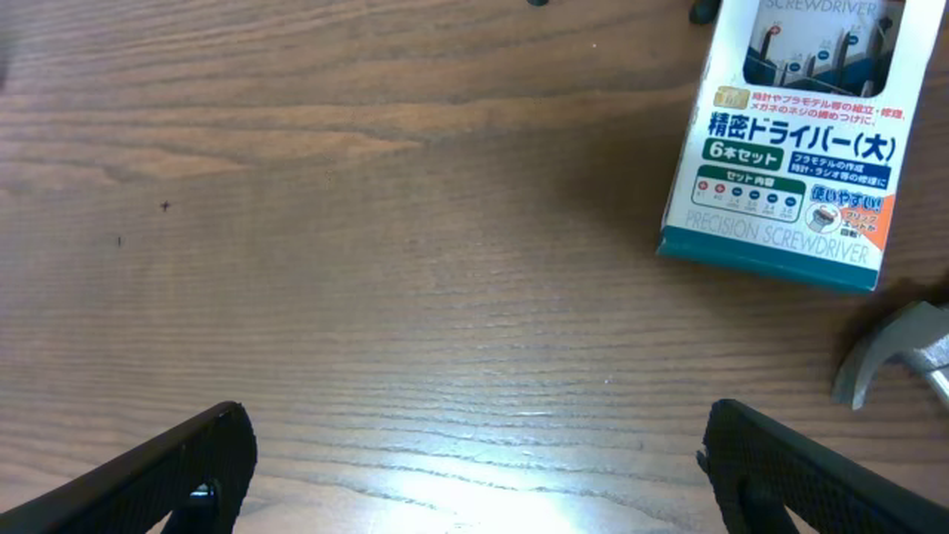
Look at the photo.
(1) Robot, how far forward along the tool axis is the box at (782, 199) from your fingertips, in cm?
Solution: Around 10.7 cm.
(2) Is the box left or right of the robot hand?
Solution: Right.
